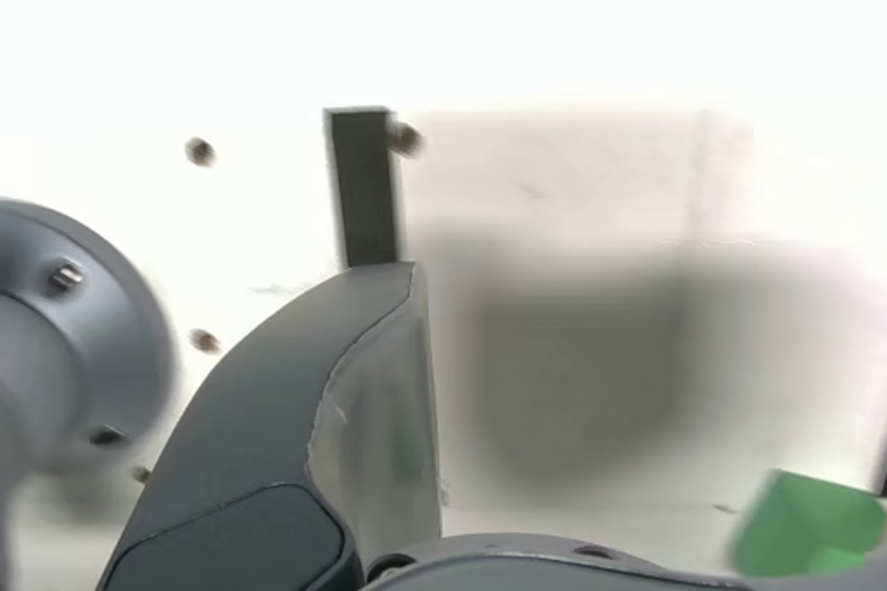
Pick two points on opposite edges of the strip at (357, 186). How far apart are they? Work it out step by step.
Physical span: about 2.0 cm
Opposite edges: (333, 189), (395, 182)
Span in the image = sqrt((395 - 333)^2 + (189 - 182)^2) = 62 px
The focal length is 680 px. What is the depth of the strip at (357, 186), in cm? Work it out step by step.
Distance = focal length * physical span / span in the image = 680 * 2.0 / 62 = 21.9 cm
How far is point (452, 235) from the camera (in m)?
0.22
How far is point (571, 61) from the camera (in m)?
0.19
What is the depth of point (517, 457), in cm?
25.2
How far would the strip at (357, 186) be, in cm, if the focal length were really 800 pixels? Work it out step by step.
Distance = focal length * physical span / span in the image = 800 * 2.0 / 62 = 25.8 cm
